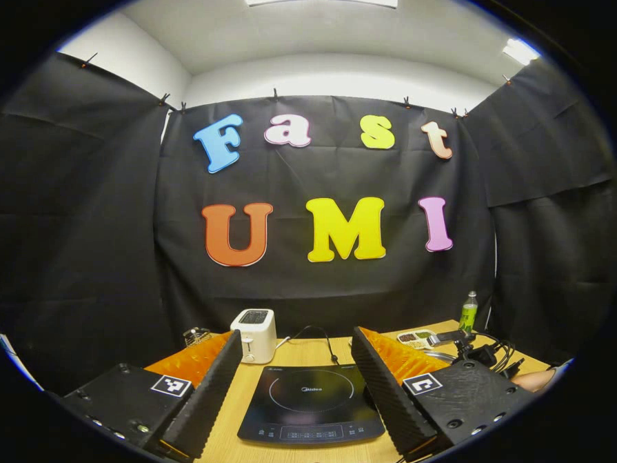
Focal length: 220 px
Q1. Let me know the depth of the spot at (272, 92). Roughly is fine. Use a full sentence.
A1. The camera is separated from the spot at (272, 92) by 106 cm.

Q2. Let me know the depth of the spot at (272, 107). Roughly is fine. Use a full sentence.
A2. The camera is separated from the spot at (272, 107) by 94 cm.

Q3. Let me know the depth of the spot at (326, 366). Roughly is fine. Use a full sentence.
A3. The camera is separated from the spot at (326, 366) by 50 cm.

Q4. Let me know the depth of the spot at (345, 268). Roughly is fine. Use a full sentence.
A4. The camera is separated from the spot at (345, 268) by 88 cm.

